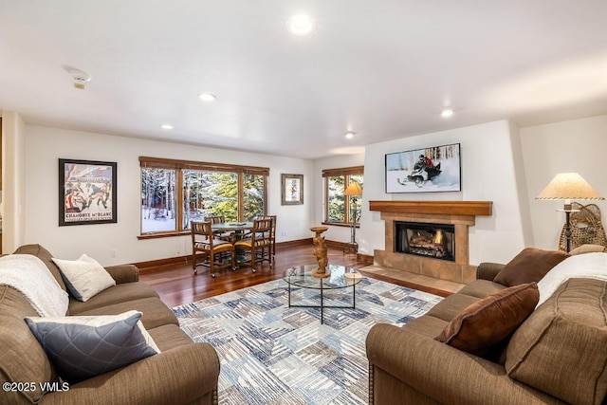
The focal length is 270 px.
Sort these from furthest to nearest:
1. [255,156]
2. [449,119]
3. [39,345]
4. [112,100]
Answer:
[255,156] > [449,119] > [112,100] > [39,345]

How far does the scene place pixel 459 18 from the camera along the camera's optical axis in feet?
5.23

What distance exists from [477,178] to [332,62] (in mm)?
3055

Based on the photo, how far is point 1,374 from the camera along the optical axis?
792 mm

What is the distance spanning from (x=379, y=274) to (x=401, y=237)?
86 cm

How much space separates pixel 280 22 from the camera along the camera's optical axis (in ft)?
5.31

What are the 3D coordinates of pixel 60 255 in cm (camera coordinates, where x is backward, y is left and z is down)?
(-411, 364, 79)

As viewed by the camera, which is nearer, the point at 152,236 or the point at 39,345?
the point at 39,345

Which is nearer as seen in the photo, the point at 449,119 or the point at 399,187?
the point at 449,119

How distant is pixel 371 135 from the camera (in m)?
4.51

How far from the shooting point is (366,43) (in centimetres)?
184

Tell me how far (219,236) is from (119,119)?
7.66 feet

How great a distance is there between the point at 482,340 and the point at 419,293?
8.43 feet

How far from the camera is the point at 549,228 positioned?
3.85 m

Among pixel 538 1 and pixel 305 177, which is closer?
pixel 538 1

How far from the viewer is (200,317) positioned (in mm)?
2867

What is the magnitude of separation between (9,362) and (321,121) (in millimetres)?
3507

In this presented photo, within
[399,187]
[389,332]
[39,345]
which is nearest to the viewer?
[39,345]

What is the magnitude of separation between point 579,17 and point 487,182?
263 centimetres

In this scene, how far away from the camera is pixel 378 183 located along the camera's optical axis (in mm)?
5121

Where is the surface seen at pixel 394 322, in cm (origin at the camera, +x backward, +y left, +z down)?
(-271, -90, 118)

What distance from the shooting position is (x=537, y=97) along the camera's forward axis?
283cm

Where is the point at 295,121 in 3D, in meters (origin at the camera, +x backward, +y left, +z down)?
(-3.74, 0.11, -1.10)
